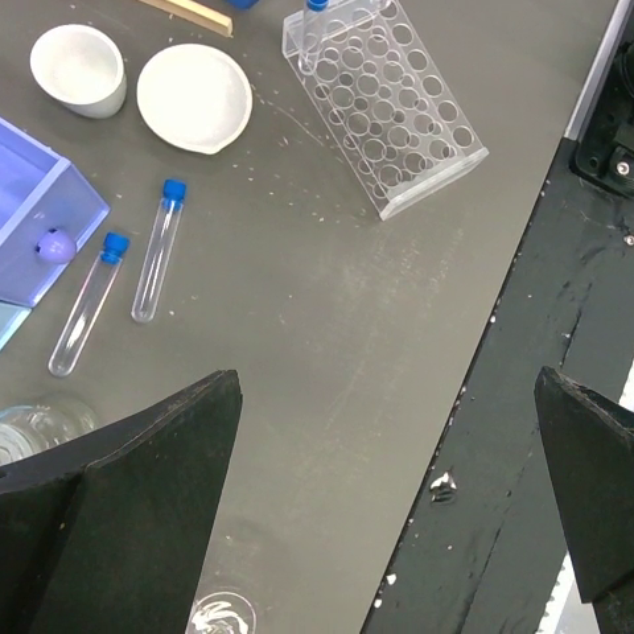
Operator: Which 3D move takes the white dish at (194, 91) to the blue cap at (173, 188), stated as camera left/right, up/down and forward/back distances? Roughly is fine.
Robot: 1 centimeter to the left; 6 centimeters down; 0 centimeters back
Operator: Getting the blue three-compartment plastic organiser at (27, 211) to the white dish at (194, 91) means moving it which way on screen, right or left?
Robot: Right
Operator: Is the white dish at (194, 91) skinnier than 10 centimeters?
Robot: Yes
